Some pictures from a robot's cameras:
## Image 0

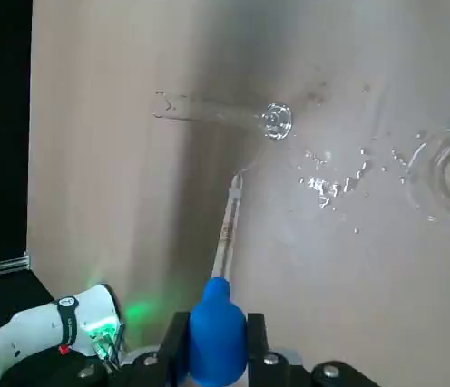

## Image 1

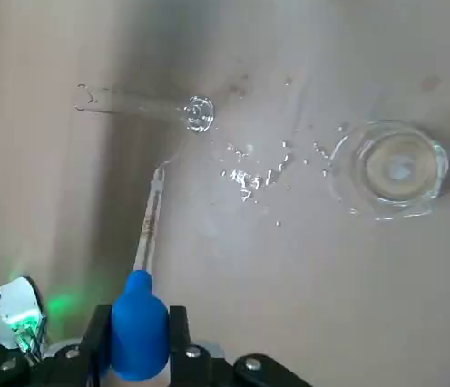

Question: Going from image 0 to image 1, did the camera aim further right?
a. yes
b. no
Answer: a. yes

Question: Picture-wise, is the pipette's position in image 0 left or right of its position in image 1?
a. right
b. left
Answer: a. right

